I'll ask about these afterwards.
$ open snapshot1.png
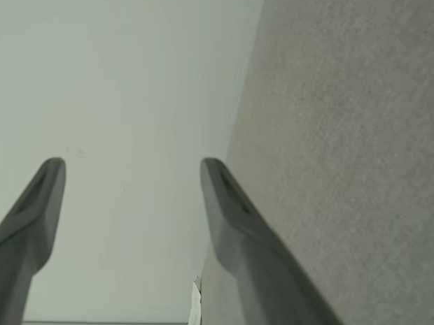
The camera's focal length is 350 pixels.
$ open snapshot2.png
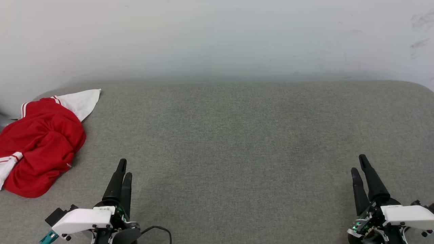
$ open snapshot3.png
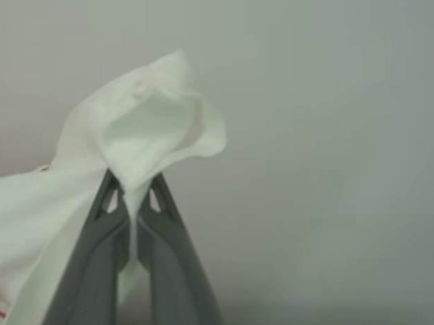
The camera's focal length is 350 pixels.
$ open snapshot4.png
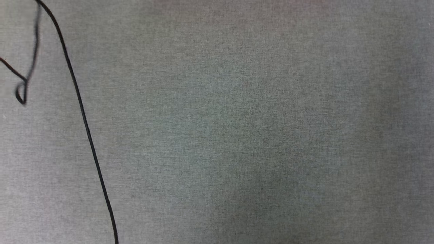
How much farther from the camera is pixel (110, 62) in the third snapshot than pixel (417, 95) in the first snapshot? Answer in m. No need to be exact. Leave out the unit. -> 0.07
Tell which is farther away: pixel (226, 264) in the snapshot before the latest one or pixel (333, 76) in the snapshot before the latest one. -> pixel (226, 264) in the snapshot before the latest one
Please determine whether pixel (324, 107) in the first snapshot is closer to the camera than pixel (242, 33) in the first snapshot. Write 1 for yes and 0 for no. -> 1
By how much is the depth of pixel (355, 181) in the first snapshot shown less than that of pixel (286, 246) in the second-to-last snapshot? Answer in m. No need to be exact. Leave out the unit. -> 0.18
